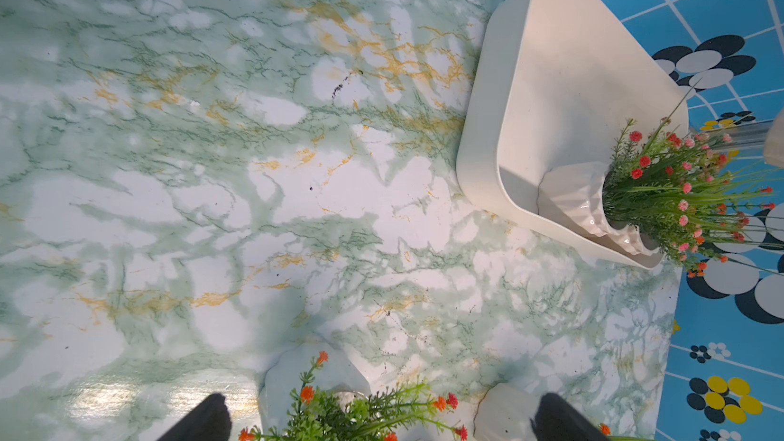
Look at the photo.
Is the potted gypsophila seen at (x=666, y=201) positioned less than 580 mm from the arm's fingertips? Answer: yes
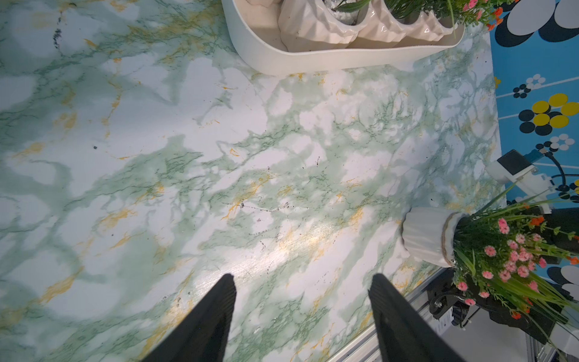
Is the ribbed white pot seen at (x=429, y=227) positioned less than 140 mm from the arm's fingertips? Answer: no
